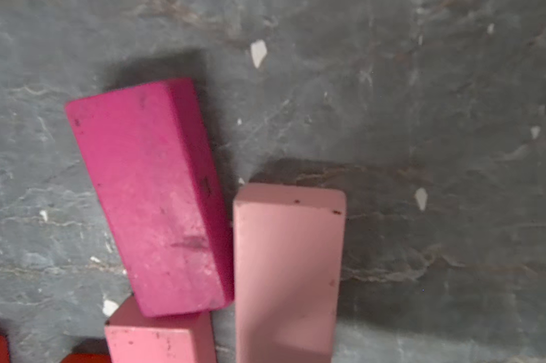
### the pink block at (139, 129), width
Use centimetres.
3.1

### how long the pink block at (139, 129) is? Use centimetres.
6.0

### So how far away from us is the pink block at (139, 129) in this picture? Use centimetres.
8.3

